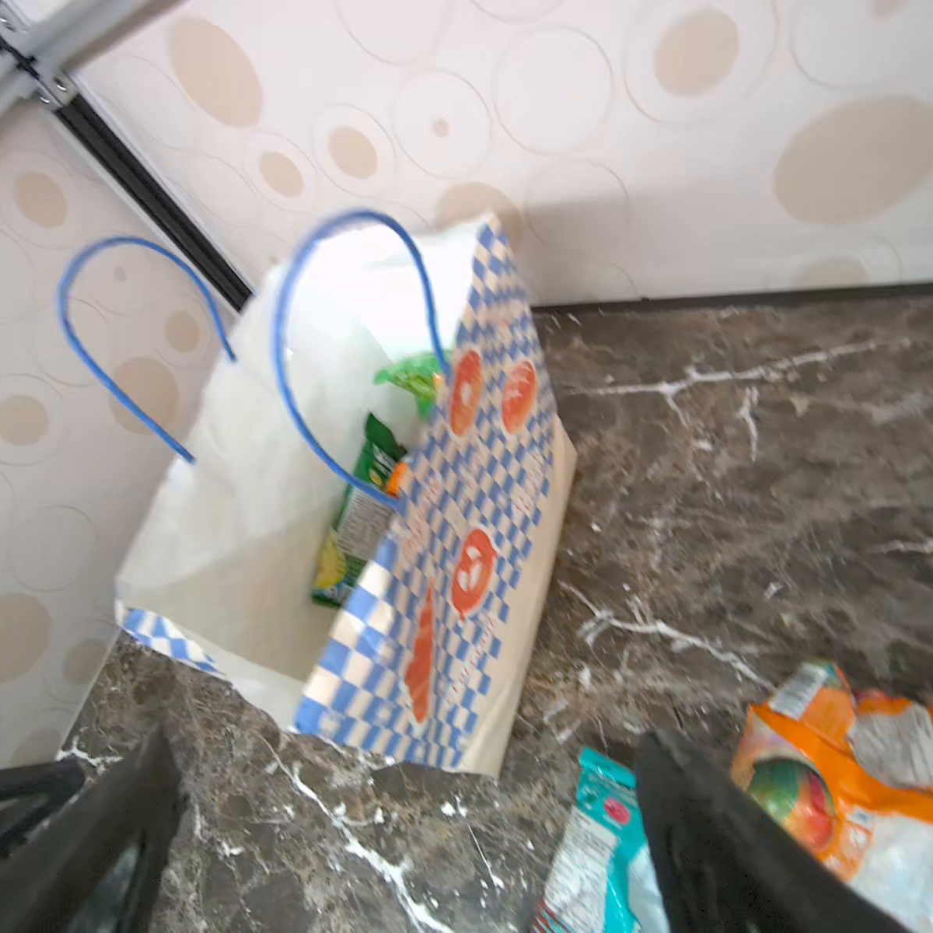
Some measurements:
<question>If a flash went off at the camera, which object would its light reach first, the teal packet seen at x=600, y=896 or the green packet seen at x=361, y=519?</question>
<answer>The teal packet.</answer>
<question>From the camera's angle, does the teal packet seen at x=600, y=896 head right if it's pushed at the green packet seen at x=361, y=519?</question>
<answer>No.</answer>
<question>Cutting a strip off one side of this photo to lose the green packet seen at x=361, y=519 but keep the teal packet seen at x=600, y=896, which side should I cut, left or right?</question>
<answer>Left.</answer>
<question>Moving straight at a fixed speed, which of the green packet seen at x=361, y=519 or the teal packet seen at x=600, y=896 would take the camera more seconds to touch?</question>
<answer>The green packet.</answer>
